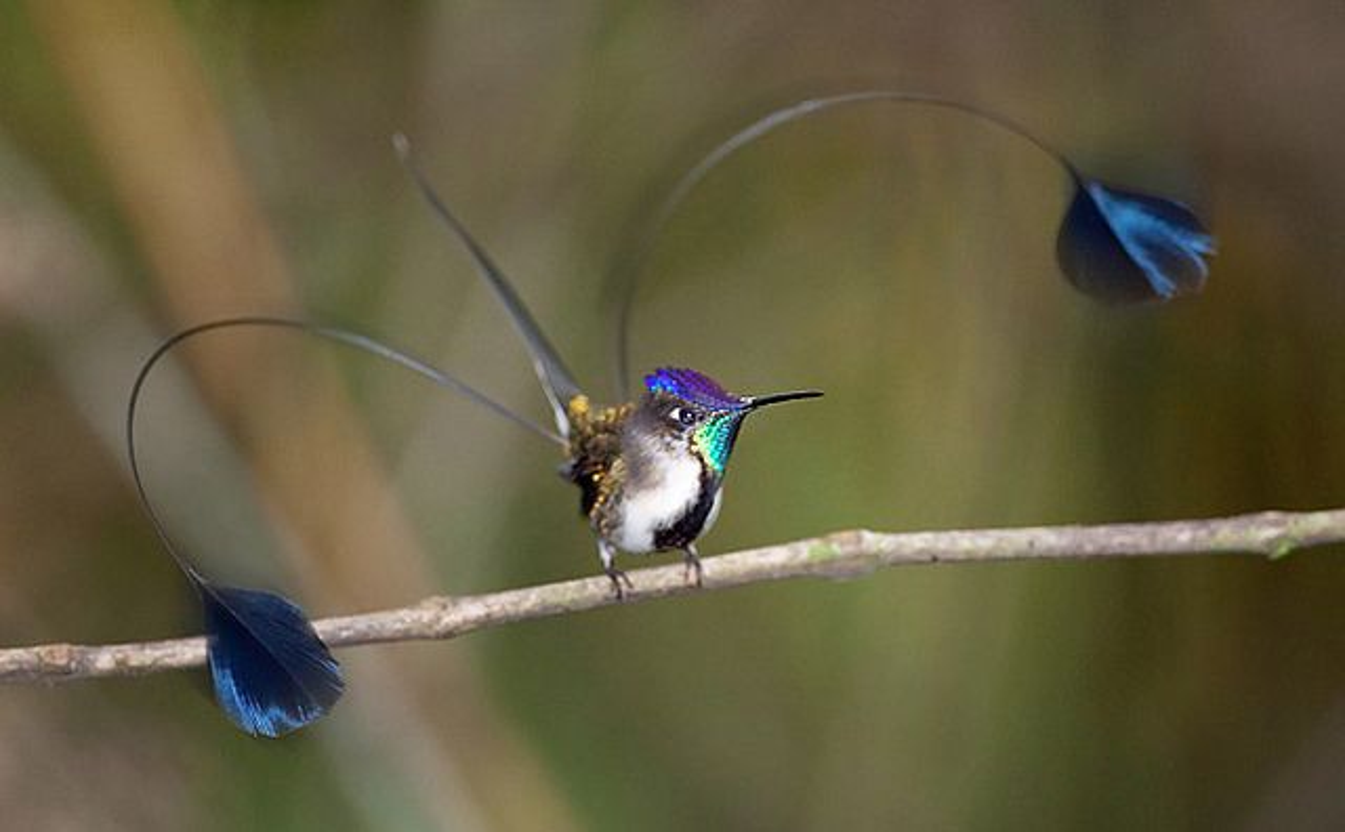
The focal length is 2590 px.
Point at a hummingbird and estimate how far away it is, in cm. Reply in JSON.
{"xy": [639, 435], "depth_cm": 48.3}
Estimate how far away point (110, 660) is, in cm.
46.0
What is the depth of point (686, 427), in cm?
46.4
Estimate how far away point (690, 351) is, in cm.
72.4
